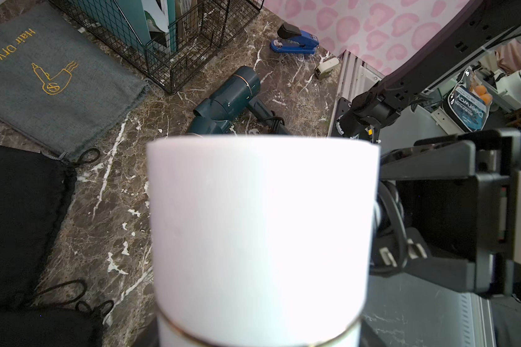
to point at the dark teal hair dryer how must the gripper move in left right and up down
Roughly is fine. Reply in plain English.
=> That's 0.07m left and 0.03m up.
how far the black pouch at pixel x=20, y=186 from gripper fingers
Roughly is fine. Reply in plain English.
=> Something like 0.41m.
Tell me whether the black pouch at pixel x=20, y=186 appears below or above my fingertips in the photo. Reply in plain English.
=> In the photo, the black pouch at pixel x=20, y=186 is above the fingertips.
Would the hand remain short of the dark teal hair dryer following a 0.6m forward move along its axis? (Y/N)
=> N.
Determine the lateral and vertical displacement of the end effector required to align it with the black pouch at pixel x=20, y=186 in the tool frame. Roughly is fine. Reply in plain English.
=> The gripper should go 0.35m left and 0.05m down.
